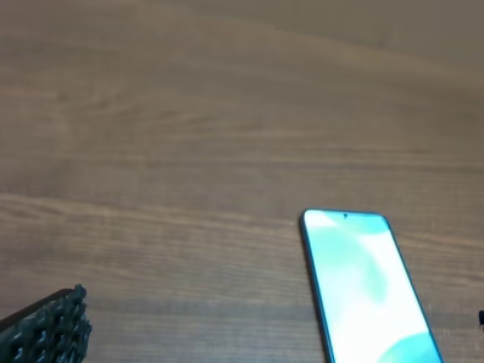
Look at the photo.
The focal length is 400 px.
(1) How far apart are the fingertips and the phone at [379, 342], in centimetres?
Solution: 18.2
